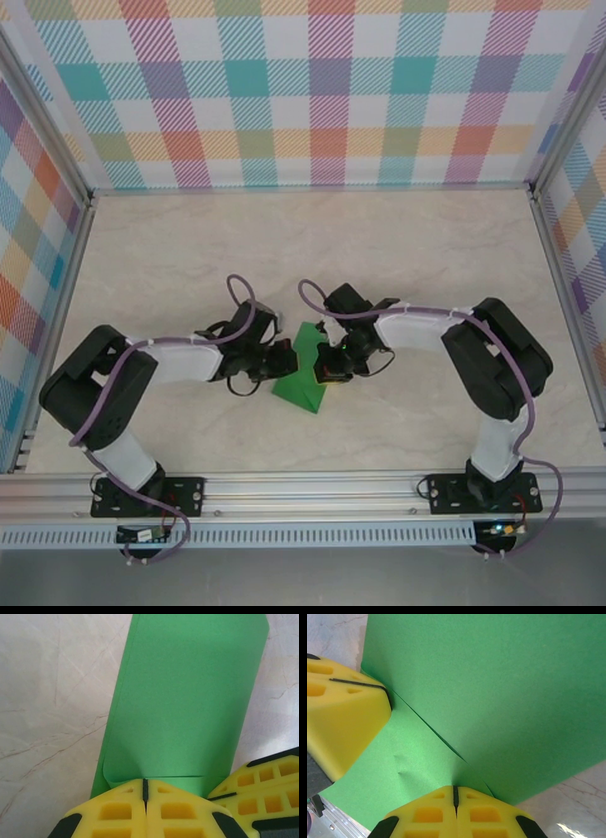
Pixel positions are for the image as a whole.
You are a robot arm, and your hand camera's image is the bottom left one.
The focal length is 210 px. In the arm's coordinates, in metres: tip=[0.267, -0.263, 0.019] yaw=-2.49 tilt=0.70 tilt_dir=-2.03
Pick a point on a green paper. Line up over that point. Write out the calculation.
Green paper: at (188, 692)
Going straight down, the gripper lands at: (141, 788)
Offset right in the picture ≈ 0.028 m
Offset up in the picture ≈ 0.044 m
Picture right, in the arm's axes = (cos(yaw), sin(yaw)) = (cos(-2.49), sin(-2.49)) = (-0.795, -0.606)
Picture up, in the arm's axes = (-sin(yaw), cos(yaw)) = (0.606, -0.795)
Move = offset right × picture right + offset up × picture up = 0.028 × (-0.795, -0.606) + 0.044 × (0.606, -0.795) = (0.004, -0.052) m
New position = tip + move = (0.267, -0.263) + (0.004, -0.052) = (0.271, -0.315) m
Length of the move = √(0.004² + (-0.052)²) = 0.052 m
Lined up before the move (within 0.02 m)? 0.052 ≥ 0.02, so no
